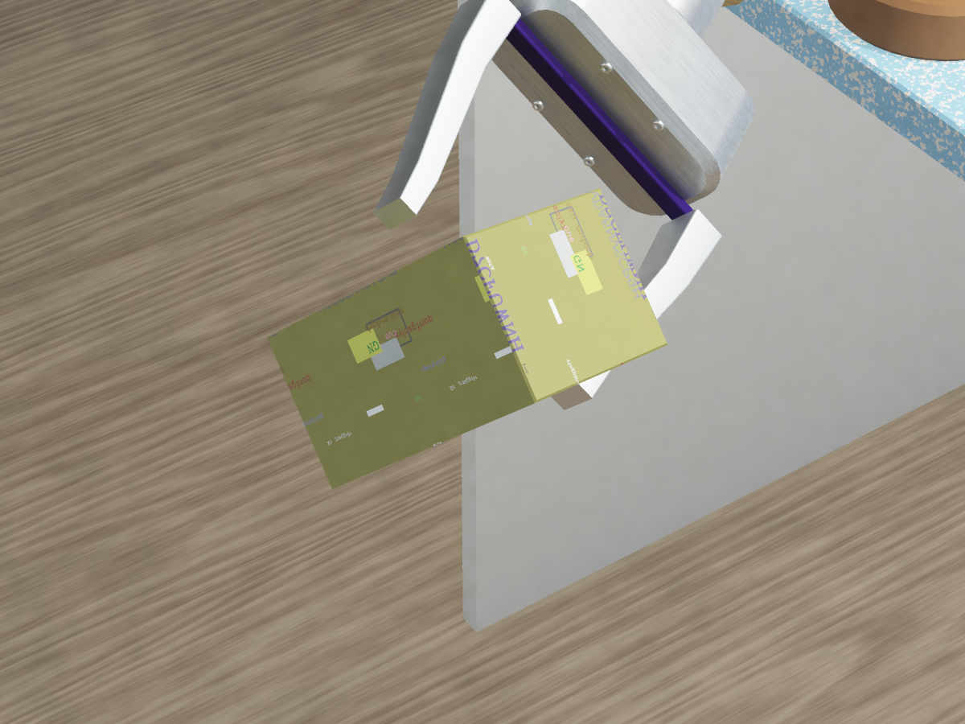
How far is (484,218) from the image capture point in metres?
1.734

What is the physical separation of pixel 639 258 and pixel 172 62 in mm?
940

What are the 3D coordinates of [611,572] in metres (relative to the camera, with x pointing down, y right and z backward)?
(0.180, 0.110, -2.068)

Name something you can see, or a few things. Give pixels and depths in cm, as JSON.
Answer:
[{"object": "box", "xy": [466, 336], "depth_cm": 88.5}]

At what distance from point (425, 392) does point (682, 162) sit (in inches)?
7.52

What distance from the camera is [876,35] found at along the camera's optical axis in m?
1.292

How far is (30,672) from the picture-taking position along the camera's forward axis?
198.4 cm

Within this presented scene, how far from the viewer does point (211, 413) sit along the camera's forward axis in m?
2.220

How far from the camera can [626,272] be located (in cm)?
92.3

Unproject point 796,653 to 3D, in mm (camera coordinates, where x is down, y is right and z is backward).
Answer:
(241, 260, -1999)

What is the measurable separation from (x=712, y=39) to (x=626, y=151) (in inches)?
29.81

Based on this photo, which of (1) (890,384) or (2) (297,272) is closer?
(1) (890,384)

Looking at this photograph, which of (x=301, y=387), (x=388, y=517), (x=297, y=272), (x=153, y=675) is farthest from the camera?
(x=297, y=272)

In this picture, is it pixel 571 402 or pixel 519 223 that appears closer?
pixel 519 223

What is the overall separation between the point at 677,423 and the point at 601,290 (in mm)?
1115

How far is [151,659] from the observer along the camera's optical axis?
1.995 m

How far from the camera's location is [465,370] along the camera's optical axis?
35.05 inches

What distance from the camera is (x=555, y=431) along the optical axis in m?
1.924
